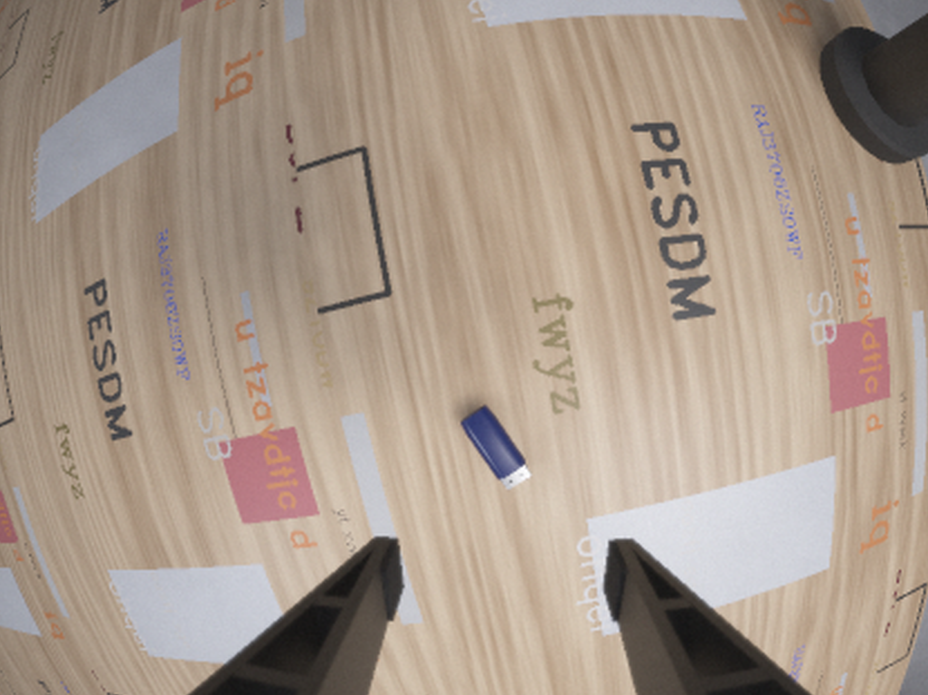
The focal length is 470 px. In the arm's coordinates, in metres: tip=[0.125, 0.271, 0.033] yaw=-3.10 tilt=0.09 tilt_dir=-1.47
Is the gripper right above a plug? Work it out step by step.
Plug: pixel (495, 448)
Where the gripper would land: (505, 454)
Error right in the picture ~ -0.005 m
Error up in the picture ~ 0.003 m
Picture right, in the arm's axes = (cos(yaw), sin(yaw)) = (cos(-3.10), sin(-3.10)) = (-0.999, -0.042)
Picture up, in the arm's axes = (-sin(yaw), cos(yaw)) = (0.042, -0.999)
Move = error right * picture right + error up * picture up = -0.005 * (-0.999, -0.042) + 0.003 * (0.042, -0.999) = (0.005, -0.003) m
Target = tip + move = (0.125, 0.271) + (0.005, -0.003) = (0.130, 0.268) m
Distance to move = sqrt(0.005**2 + (-0.003)**2) = 0.006 m
Lined up (within 0.02 m)? 0.006 < 0.02, so yes
